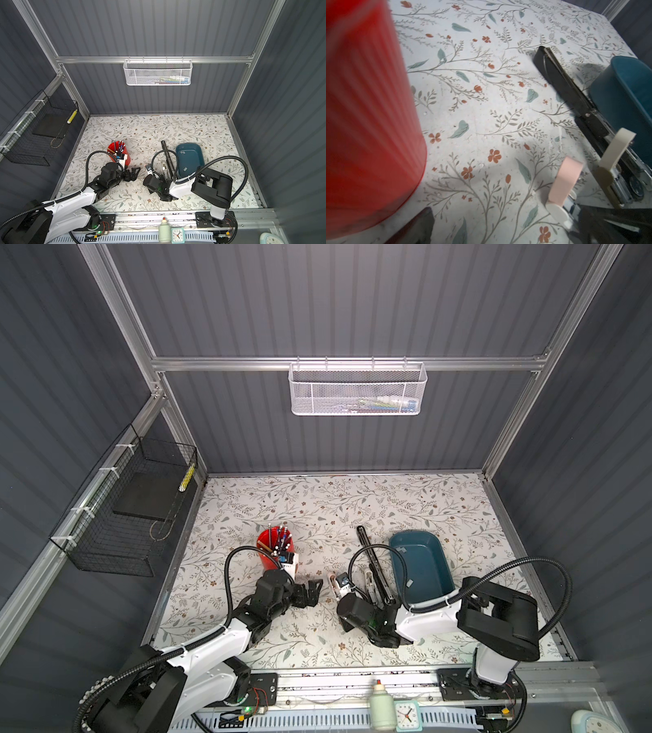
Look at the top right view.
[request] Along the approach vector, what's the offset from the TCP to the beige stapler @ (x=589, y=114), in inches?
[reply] 6.4 in
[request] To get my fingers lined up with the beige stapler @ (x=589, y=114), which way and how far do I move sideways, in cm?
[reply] right 13.9 cm
